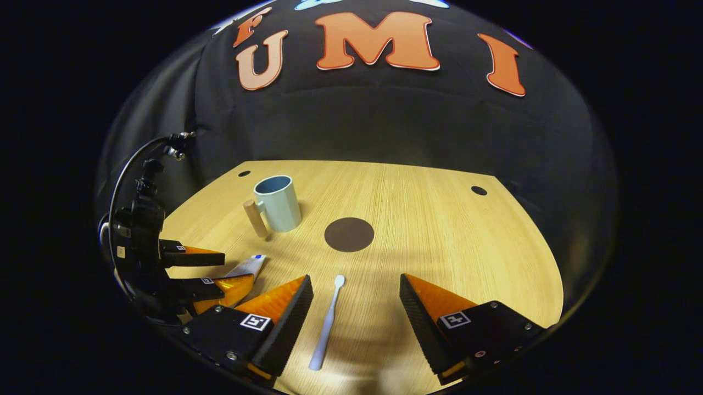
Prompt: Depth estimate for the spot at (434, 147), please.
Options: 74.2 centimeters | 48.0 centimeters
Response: 48.0 centimeters

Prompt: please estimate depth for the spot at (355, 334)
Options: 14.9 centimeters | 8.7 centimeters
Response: 14.9 centimeters

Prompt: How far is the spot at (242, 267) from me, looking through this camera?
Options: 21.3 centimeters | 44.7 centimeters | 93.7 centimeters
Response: 21.3 centimeters

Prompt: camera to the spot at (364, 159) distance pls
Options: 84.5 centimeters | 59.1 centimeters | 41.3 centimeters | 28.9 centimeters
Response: 59.1 centimeters

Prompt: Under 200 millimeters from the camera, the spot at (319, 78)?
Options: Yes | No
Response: No

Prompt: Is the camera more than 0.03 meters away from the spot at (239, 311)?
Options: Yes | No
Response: Yes

